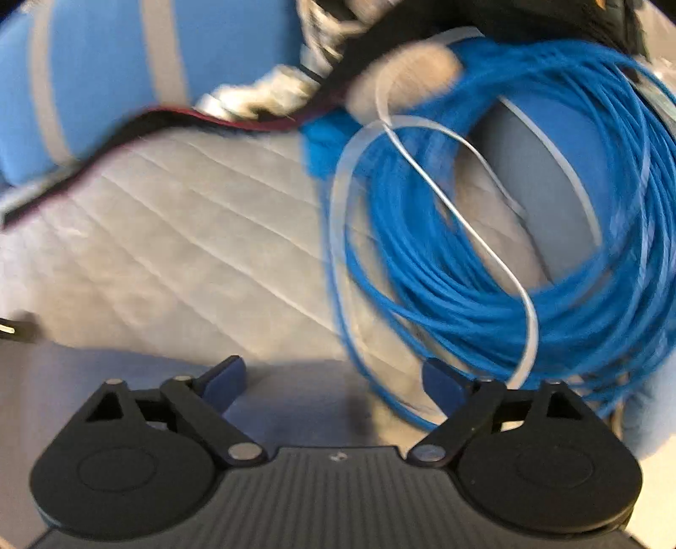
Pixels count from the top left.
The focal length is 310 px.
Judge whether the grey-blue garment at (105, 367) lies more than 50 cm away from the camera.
No

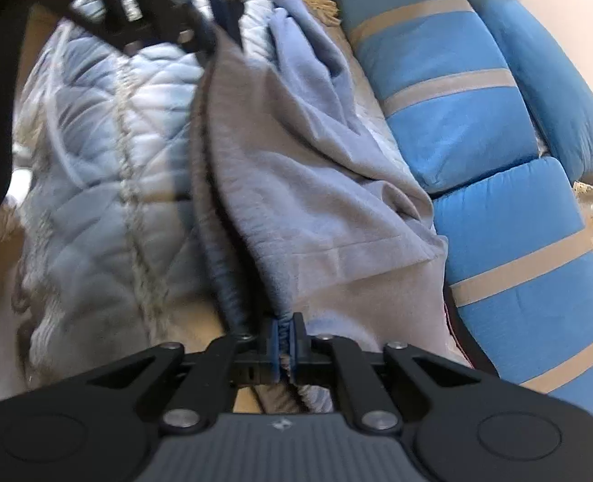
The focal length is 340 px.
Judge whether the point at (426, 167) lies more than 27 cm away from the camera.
Yes

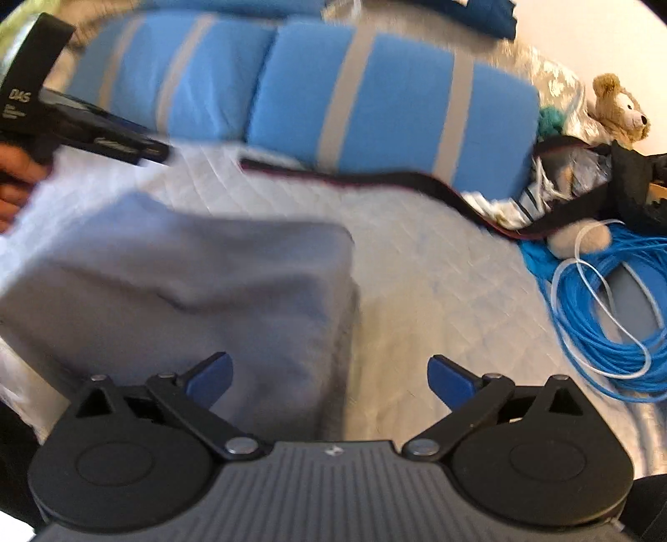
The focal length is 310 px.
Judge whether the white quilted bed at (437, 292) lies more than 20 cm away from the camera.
Yes

